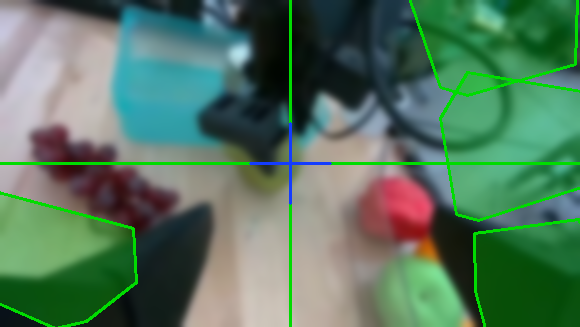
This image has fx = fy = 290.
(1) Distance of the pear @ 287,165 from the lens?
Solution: Approximately 315 mm
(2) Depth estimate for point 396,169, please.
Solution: Approximately 398 mm
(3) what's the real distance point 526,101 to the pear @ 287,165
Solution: Approximately 4718 mm
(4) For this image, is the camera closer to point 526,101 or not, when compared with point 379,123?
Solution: No
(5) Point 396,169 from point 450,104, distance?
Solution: Approximately 2951 mm
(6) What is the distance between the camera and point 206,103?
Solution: Approximately 409 mm
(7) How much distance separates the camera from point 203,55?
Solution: Approximately 451 mm
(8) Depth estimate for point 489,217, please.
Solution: Approximately 1926 mm
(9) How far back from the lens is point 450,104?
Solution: Approximately 2899 mm
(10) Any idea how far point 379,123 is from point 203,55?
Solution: Approximately 300 mm
